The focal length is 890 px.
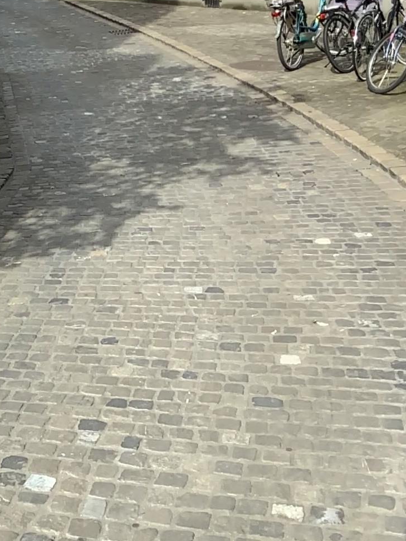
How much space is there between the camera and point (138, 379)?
3460 millimetres

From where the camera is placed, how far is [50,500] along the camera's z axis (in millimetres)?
2639

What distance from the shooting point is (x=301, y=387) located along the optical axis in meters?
3.43

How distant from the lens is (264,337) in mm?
3879

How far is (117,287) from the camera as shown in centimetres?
446

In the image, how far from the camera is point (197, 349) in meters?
3.75

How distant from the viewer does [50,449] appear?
9.56ft
